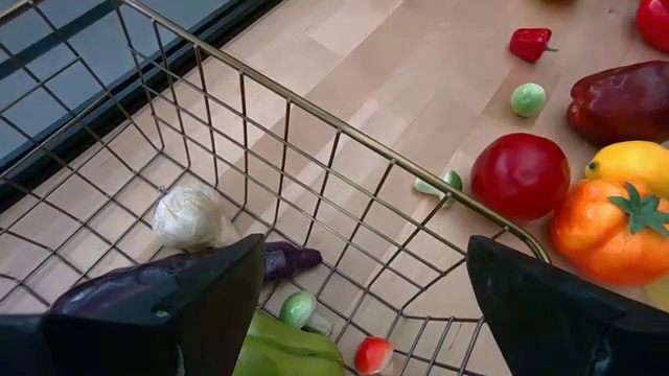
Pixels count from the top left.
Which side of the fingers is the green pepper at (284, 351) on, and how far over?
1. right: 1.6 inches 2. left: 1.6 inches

2.

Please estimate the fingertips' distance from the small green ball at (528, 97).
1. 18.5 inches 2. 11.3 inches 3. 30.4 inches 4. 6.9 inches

2.

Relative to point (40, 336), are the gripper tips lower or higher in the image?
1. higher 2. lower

1.

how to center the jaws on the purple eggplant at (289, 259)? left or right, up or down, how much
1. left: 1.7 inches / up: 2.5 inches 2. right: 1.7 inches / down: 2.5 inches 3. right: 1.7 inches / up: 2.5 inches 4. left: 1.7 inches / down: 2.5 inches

4.

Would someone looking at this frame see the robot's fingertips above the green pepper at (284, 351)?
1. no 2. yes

2.

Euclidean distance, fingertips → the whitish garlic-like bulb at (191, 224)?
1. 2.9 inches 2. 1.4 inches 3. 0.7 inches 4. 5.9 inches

4.

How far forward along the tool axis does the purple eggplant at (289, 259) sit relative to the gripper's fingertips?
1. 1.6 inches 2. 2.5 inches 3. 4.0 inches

3.

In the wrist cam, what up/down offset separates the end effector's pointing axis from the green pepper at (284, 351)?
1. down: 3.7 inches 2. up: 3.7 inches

1.

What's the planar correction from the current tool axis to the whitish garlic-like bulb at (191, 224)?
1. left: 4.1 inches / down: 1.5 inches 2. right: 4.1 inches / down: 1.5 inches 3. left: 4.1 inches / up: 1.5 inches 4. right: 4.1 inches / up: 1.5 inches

1.

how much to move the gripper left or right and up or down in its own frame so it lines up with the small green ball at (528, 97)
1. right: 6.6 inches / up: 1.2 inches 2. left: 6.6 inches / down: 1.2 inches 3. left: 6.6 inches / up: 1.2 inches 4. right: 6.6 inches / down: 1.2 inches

1.

